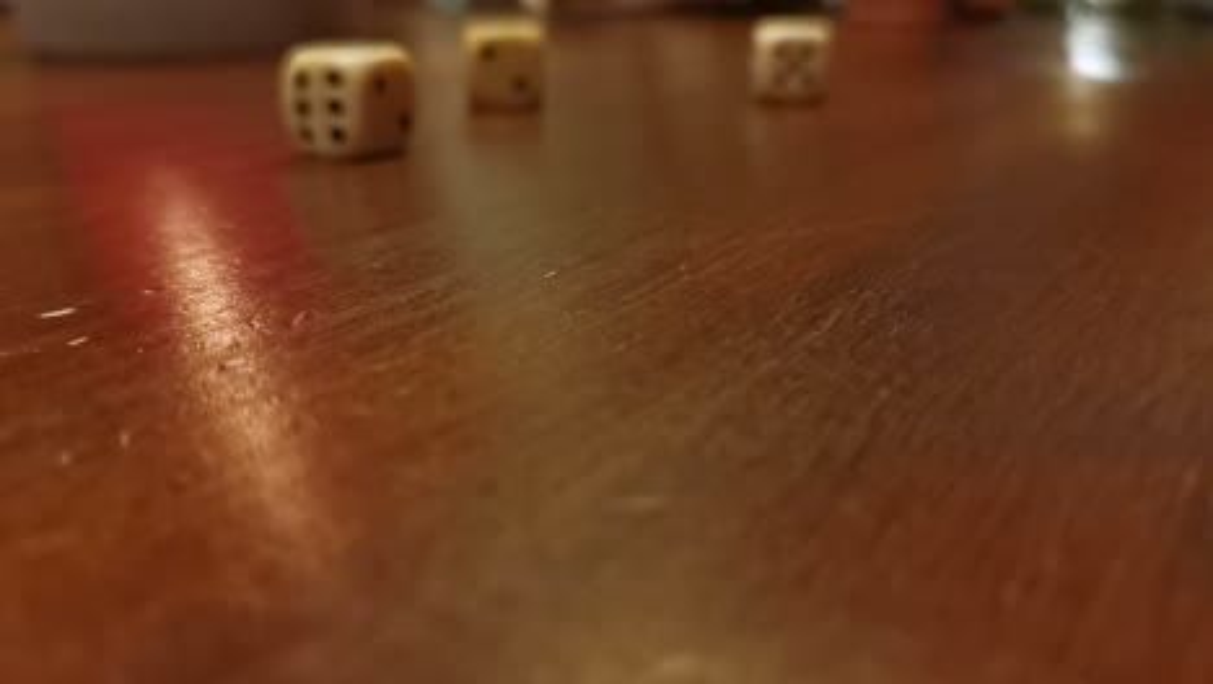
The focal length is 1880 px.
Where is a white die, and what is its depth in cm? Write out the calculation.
Pixel: (348, 99)
Edge pixels: (281, 94), (410, 102)
Size in pixels = sqrt((410 - 281)^2 + (102 - 94)^2) = 129 px
Physical size: about 1.9 cm
Depth = focal length * physical size / size in pixels = 1880 * 1.9 / 129 = 27.7 cm
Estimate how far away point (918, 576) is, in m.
0.158
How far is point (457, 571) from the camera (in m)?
0.159
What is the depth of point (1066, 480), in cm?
16.9
